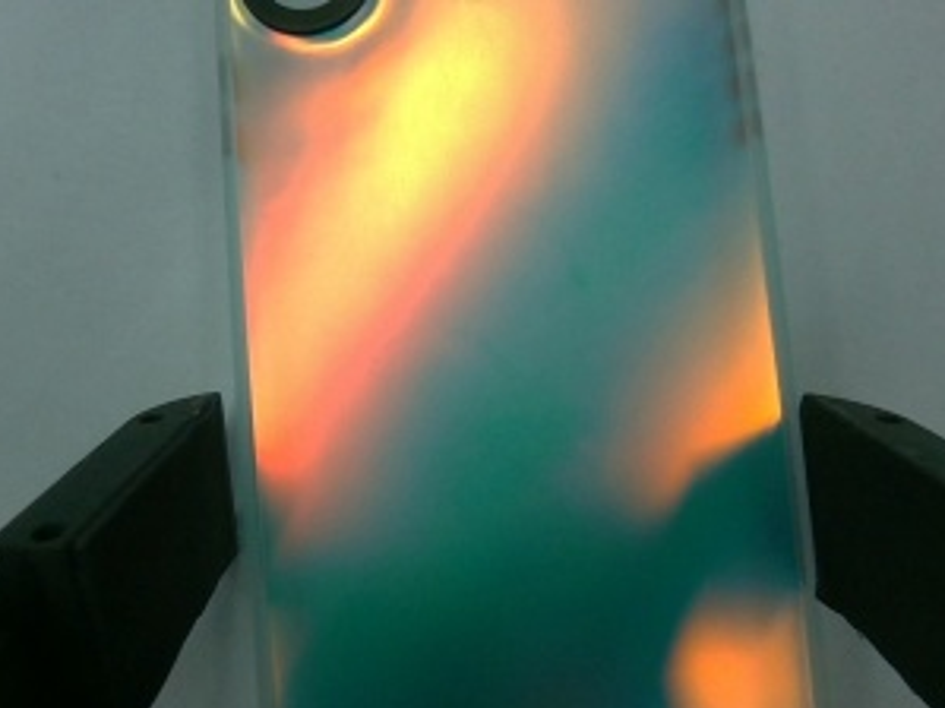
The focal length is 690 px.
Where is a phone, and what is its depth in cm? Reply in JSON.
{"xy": [510, 393], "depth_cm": 8.6}
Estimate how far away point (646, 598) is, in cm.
8.5
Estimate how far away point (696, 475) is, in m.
0.09
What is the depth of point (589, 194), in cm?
8.8
